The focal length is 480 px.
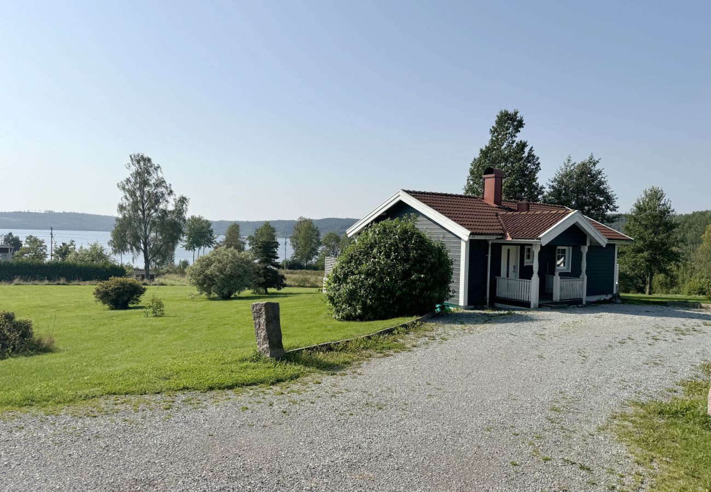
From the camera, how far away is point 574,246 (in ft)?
68.1

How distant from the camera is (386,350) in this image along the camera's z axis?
416 inches

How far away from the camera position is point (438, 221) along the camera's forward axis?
18391 millimetres

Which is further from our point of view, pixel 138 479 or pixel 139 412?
pixel 139 412

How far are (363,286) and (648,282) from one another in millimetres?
29081

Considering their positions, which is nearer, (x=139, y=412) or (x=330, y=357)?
(x=139, y=412)

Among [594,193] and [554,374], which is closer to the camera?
[554,374]

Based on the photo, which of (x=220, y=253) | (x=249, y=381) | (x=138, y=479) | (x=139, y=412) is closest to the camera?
(x=138, y=479)

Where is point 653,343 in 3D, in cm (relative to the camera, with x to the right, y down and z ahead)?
(737, 240, 1191)

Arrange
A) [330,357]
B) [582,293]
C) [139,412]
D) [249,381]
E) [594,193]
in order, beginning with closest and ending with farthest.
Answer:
1. [139,412]
2. [249,381]
3. [330,357]
4. [582,293]
5. [594,193]

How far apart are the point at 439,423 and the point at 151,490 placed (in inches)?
139

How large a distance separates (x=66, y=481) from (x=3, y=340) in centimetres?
924

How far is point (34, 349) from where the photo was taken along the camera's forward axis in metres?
11.9

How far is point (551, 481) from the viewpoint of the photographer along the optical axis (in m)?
4.86

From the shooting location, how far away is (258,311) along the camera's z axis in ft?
30.2

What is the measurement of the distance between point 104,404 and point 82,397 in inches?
21.2

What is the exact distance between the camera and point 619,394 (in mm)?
7797

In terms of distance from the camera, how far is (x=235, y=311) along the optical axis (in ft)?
62.4

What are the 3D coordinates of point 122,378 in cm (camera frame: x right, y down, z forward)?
(-391, 223, 808)

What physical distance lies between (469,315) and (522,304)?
3.25 meters

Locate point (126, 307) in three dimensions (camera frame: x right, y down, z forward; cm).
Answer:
(-1042, 280, 2191)

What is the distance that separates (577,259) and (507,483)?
60.5 ft

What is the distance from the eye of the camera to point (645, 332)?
13359mm
